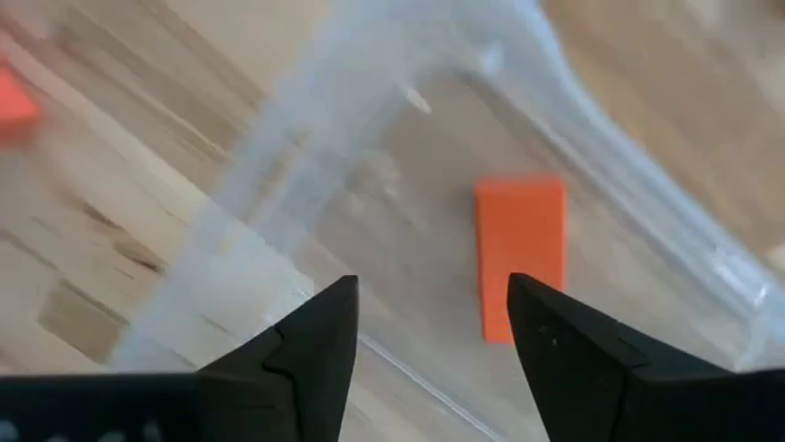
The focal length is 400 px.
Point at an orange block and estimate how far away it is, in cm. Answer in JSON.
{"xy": [519, 255], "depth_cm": 15.4}
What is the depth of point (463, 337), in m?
0.181
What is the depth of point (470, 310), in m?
0.175
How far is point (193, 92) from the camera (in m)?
0.156
